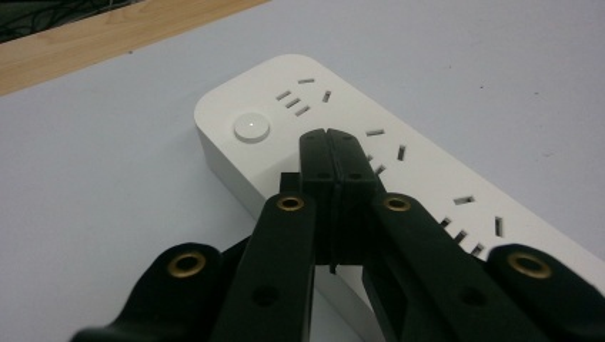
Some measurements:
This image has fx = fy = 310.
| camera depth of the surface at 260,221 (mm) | 69 |
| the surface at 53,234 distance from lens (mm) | 137 |
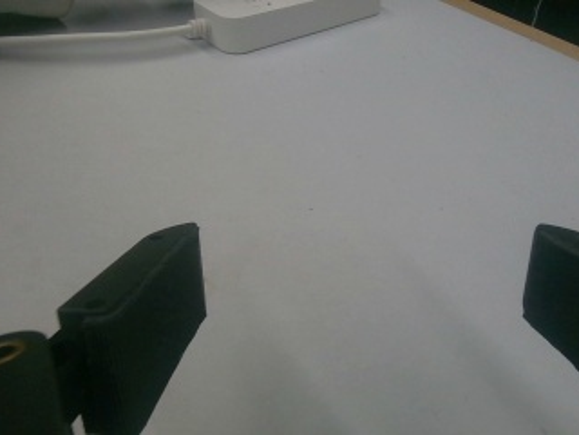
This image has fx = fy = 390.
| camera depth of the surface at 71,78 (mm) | 310 |
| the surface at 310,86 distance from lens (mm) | 317 |
